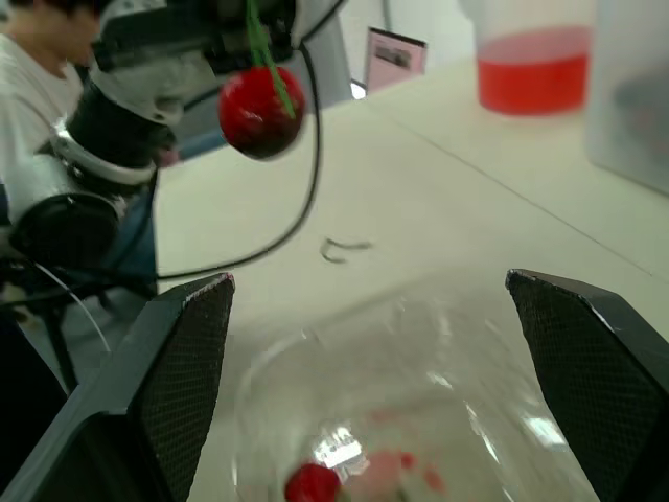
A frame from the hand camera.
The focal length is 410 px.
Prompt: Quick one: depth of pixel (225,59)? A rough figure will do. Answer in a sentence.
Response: The distance from the camera to pixel (225,59) is 18 cm.

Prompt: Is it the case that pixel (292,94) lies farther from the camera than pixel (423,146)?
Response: No.

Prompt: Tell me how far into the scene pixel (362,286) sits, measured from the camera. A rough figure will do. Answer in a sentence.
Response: The estimated depth of pixel (362,286) from the camera is 38 cm.

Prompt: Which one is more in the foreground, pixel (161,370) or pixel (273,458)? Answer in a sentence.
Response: Comparing pixel (161,370) and pixel (273,458), the smaller distance from the camera belongs to pixel (161,370).

